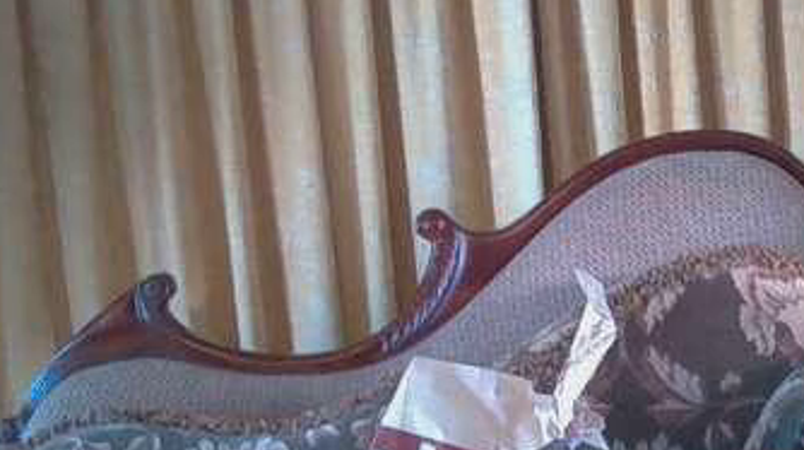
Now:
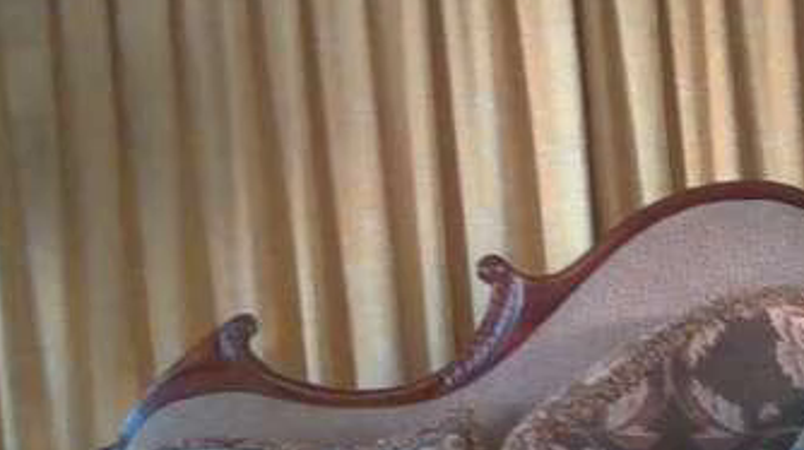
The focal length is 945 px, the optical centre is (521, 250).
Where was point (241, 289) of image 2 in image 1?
[165, 244]
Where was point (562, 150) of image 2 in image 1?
[511, 96]
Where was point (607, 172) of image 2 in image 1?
[559, 120]
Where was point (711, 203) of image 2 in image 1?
[670, 154]
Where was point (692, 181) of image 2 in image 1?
[649, 130]
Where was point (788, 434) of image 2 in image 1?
[751, 406]
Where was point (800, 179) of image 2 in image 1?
[764, 129]
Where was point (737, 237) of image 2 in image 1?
[698, 190]
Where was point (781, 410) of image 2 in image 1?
[743, 379]
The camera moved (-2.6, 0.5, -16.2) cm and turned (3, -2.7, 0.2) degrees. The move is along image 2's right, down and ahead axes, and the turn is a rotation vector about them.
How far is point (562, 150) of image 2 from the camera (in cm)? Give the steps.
In image 1: (511, 96)
Lens distortion: small
With the camera's turn undone = (511, 96) rotated by (-3, 2.7, -0.2) degrees = (555, 146)
Parallax in x = 555 - 562 = -7 px, too small to triangulate
Estimated depth ~ 249.3 cm
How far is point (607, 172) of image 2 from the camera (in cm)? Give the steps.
In image 1: (559, 120)
Lens distortion: small
With the camera's turn undone = (559, 120) rotated by (-3, 2.7, -0.2) degrees = (603, 170)
Parallax in x = 603 - 607 = -4 px, too small to triangulate
Estimated depth ~ 254.2 cm
